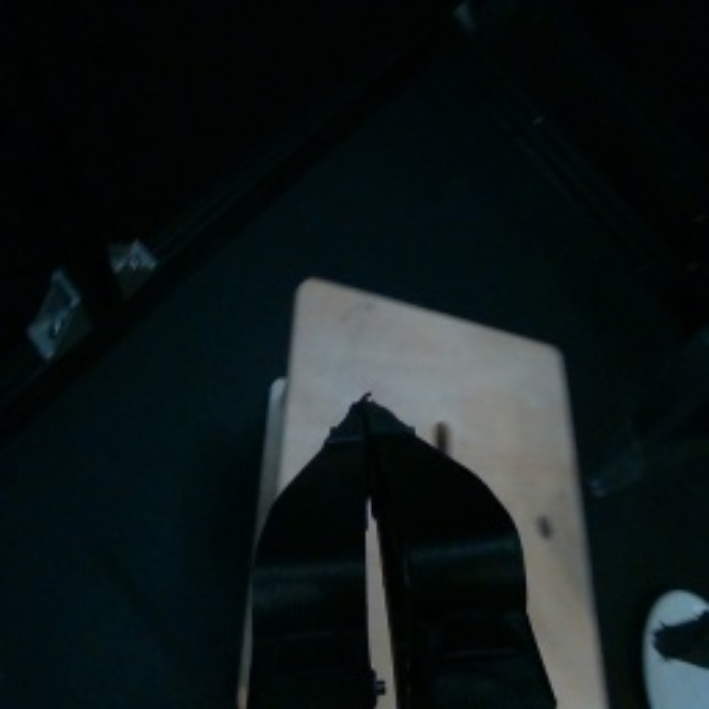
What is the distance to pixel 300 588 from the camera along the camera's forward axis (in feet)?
0.230

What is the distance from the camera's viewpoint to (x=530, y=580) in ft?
0.239
